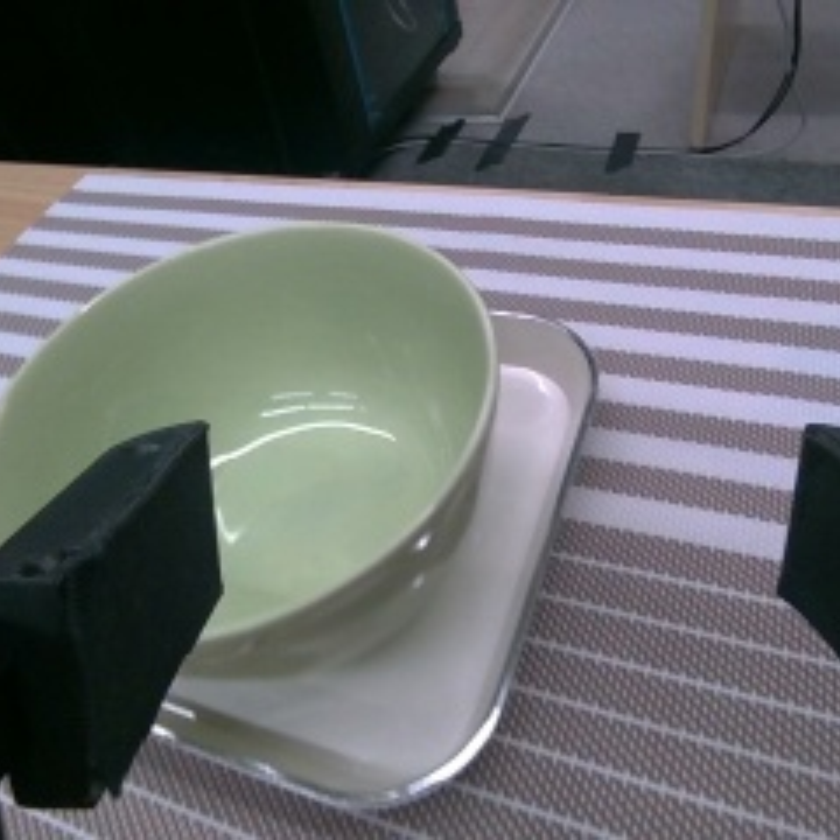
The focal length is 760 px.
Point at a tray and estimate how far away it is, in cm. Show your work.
Position in the image: (362, 726)
Opposite edges: (272, 780), (586, 417)
Size in the image = √((586 − 272)² + (780 − 417)²) = 480 px
Physical size ≈ 11.9 cm
Depth = focal length × physical size / size in the image = 760 × 11.9 / 480 = 18.8 cm
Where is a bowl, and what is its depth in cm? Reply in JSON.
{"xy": [299, 334], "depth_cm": 23.2}
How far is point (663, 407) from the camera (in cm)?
23.3
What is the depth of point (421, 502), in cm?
22.2
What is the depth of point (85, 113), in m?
1.246
